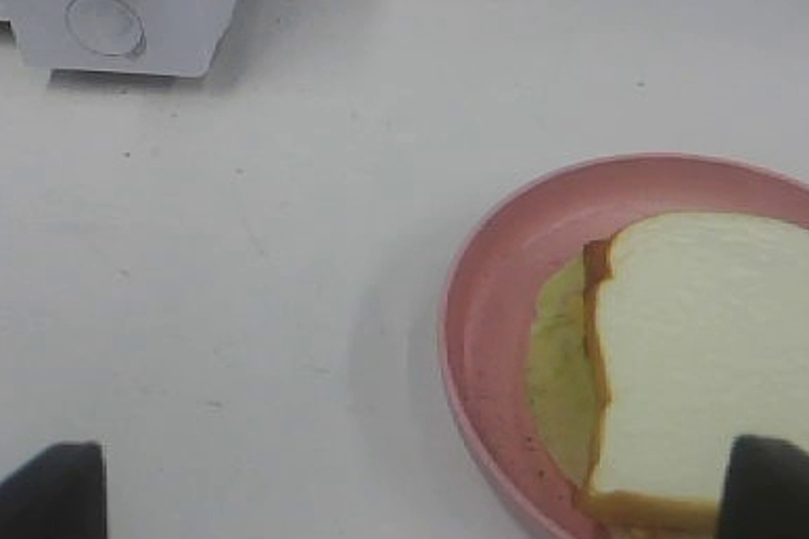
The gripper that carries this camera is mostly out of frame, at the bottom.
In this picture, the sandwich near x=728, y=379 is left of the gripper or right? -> right
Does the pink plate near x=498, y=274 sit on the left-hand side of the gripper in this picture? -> no
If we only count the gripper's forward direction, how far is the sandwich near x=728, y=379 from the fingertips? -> 22.4 cm
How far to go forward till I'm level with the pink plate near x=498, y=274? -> 31.1 cm
